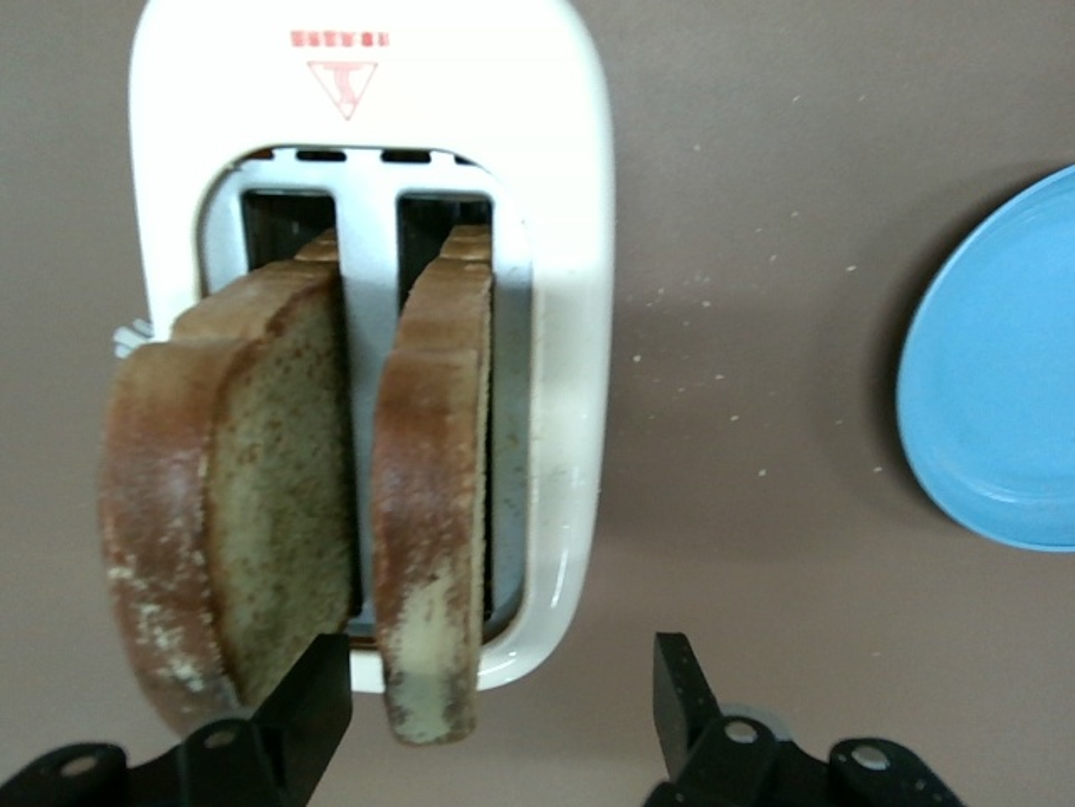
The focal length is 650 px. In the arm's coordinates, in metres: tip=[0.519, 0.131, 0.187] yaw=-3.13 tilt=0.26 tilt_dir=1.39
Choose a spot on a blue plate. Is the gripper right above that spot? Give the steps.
Blue plate: pixel (986, 365)
Where the gripper would land: (515, 573)
Error right in the picture ≈ 0.228 m
Error up in the picture ≈ 0.021 m
Picture right, in the arm's axes = (cos(yaw), sin(yaw)) = (cos(-3.13), sin(-3.13)) = (-1.000, -0.012)
Picture up, in the arm's axes = (-sin(yaw), cos(yaw)) = (0.012, -1.000)
Move = error right * picture right + error up * picture up = 0.228 * (-1.000, -0.012) + 0.021 * (0.012, -1.000) = (-0.228, -0.024) m
New position = tip + move = (0.519, 0.131) + (-0.228, -0.024) = (0.291, 0.107) m
Distance to move = sqrt((-0.228)^2 + (-0.024)^2) = 0.229 m
Lined up (within 0.02 m)? 0.229 >= 0.02, so no
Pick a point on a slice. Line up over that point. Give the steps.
Slice: pixel (430, 419)
Where the gripper would land: (515, 573)
Error right in the picture ≈ -0.007 m
Error up in the picture ≈ 0.074 m
Picture right, in the arm's axes = (cos(yaw), sin(yaw)) = (cos(-3.13), sin(-3.13)) = (-1.000, -0.012)
Picture up, in the arm's axes = (-sin(yaw), cos(yaw)) = (0.012, -1.000)
Move = error right * picture right + error up * picture up = -0.007 * (-1.000, -0.012) + 0.074 * (0.012, -1.000) = (0.008, -0.074) m
New position = tip + move = (0.519, 0.131) + (0.008, -0.074) = (0.527, 0.057) m
Distance to move = sqrt(0.008^2 + (-0.074)^2) = 0.074 m
Lined up already (within 0.02 m)? 0.074 >= 0.02, so no
